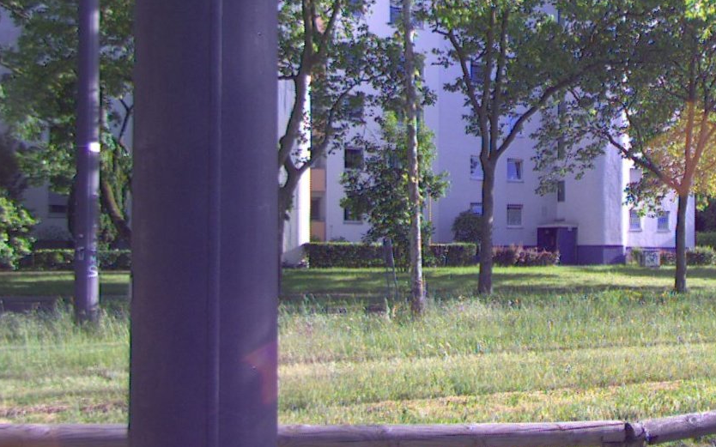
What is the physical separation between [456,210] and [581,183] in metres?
8.32

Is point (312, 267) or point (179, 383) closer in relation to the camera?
point (179, 383)

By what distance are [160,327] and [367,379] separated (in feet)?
19.8

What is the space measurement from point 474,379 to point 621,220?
165ft

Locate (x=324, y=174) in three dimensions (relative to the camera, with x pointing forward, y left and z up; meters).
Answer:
(47.45, 1.66, 2.54)

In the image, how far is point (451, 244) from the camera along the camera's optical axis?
44712mm

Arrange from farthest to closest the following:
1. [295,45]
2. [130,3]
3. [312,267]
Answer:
[312,267], [295,45], [130,3]

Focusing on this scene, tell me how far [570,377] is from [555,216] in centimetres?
4315

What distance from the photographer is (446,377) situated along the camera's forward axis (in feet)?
27.8

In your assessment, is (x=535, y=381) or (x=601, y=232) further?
(x=601, y=232)

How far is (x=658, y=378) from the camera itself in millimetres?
8200

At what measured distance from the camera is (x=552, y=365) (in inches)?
357

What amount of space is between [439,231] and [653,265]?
13187 millimetres

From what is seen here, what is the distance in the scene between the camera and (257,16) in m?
2.06

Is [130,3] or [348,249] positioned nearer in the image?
[130,3]

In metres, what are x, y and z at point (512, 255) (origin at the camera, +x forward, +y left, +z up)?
(46.27, -8.55, -1.70)

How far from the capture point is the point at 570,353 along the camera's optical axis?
402 inches

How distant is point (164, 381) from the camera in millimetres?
8192

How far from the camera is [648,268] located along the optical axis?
134 feet

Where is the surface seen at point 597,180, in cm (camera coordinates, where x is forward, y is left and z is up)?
(4976, -1452, 250)

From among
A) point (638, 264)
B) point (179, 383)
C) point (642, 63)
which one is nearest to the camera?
point (179, 383)

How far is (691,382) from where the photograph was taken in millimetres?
7926

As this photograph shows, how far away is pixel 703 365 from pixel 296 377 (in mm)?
4479
